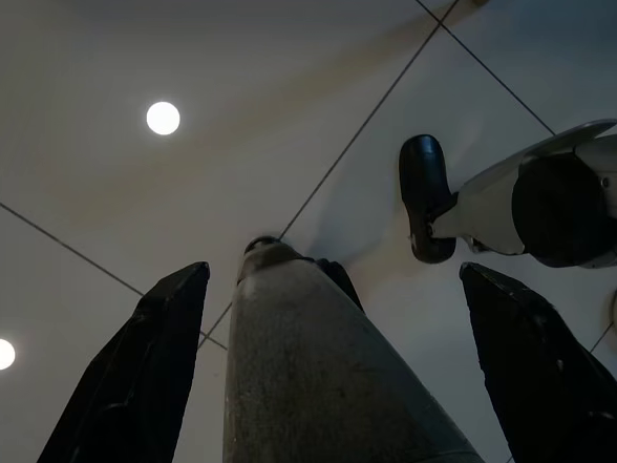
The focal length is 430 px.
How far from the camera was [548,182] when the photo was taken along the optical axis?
30.6cm

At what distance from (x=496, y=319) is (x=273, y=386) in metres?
0.07

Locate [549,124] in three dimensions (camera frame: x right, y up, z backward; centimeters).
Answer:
(38.4, 17.1, -67.3)

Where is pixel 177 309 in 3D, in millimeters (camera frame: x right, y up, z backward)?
(-28, -16, -90)

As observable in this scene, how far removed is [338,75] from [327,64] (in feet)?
0.07

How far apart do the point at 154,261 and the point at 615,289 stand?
76.2 cm

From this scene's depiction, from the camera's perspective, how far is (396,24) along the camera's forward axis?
1.968ft

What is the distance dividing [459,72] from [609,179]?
418mm

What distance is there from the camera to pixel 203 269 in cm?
11.4

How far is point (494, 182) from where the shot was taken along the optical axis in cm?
39.1

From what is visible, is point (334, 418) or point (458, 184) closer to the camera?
point (334, 418)

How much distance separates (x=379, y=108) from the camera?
0.62 meters

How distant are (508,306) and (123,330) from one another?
0.08 meters

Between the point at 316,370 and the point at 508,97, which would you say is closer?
the point at 316,370

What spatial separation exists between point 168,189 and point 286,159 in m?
0.17

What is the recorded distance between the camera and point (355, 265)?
664mm

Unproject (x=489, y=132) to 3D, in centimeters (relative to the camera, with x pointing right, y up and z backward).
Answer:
(28.2, 15.4, -66.0)

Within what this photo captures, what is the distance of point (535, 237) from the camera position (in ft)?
1.07

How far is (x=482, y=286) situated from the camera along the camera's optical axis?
10.3cm

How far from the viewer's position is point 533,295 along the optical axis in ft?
0.29

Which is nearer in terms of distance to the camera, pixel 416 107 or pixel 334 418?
pixel 334 418
